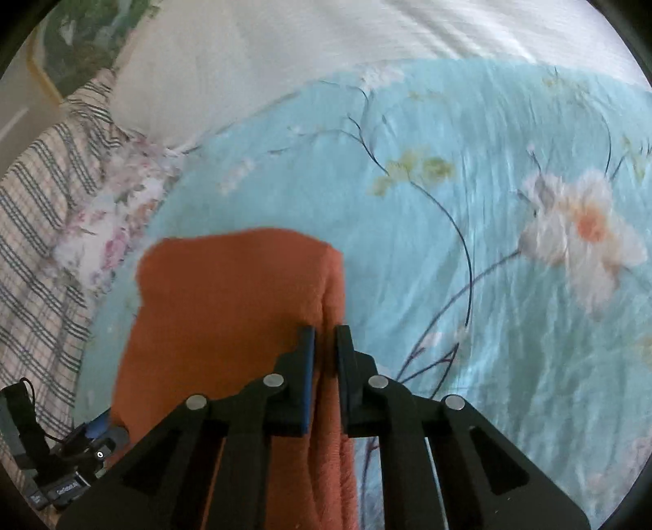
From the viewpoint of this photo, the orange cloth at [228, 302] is 151 millimeters away.
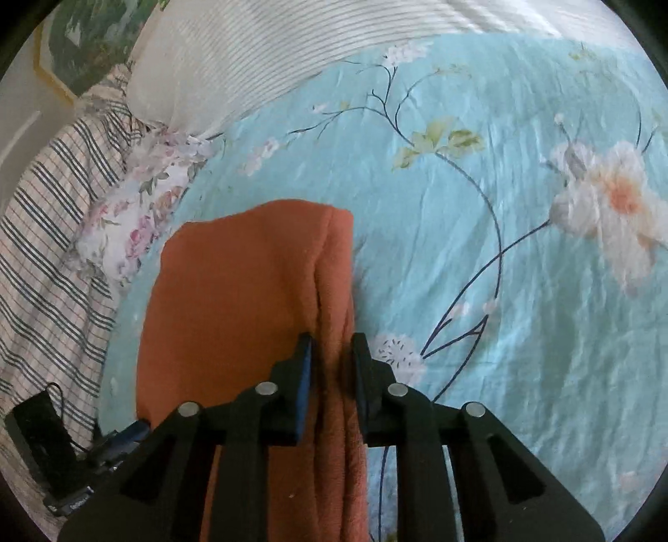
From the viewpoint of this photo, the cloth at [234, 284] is 157 millimeters away.
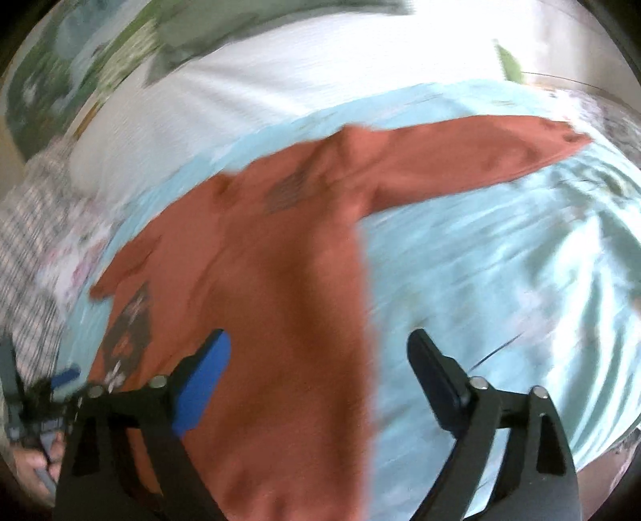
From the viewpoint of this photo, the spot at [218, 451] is 150 millimeters away.
